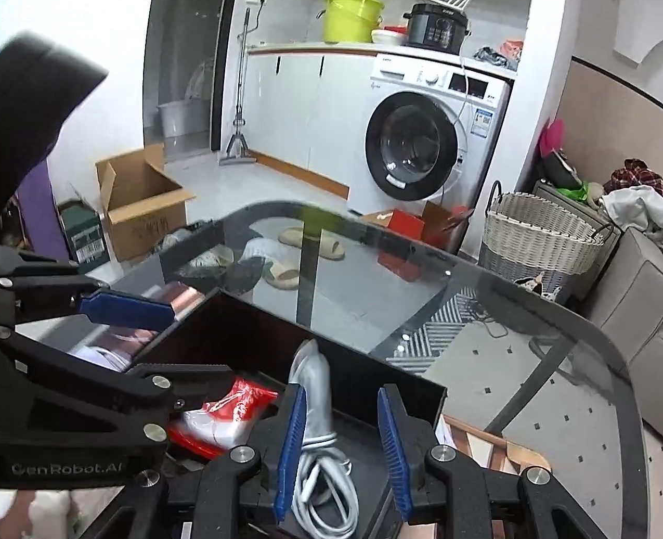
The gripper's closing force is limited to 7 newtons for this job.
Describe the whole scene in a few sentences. A gripper with blue-lined fingers reaches into a black box on a glass table, where a bundled white cable and a shiny red and white package lie. Behind the table is a room with a tiled floor, white cupboards, an appliance, an open cardboard box and a woven basket. Slippers and other household items are scattered around.
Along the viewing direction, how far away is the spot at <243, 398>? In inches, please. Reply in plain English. I'd estimate 8 inches.
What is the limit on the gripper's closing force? 7 newtons
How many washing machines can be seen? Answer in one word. One
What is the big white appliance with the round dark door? It is a front-loading washing machine.
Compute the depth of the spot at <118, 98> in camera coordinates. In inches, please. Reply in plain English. Roughly 39 inches from the viewpoint.
